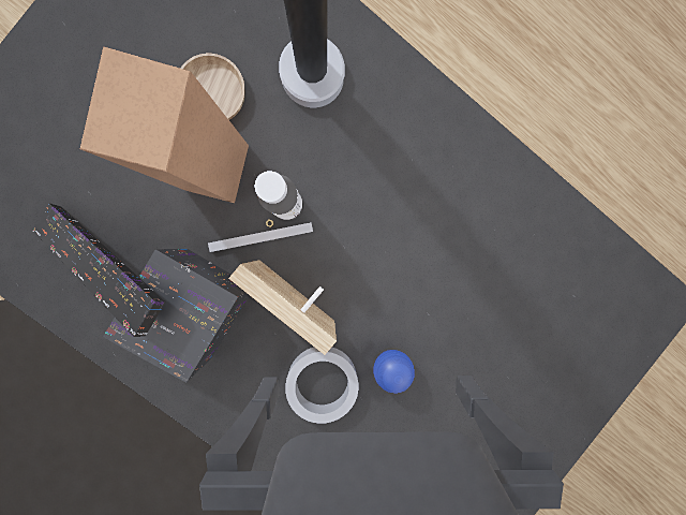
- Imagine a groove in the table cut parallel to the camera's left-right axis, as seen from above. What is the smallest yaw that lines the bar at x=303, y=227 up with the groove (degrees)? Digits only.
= 11
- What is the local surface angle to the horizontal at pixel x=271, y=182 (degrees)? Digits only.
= 0
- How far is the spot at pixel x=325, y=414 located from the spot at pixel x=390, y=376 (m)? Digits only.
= 0.113
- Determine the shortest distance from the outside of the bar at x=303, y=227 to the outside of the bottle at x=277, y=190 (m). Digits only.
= 0.010
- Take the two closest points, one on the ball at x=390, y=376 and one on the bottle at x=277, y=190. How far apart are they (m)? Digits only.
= 0.228
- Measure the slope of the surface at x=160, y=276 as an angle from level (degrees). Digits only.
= 0
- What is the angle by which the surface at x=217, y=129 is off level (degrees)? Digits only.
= 90
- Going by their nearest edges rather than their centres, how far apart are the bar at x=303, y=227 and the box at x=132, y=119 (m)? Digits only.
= 0.049
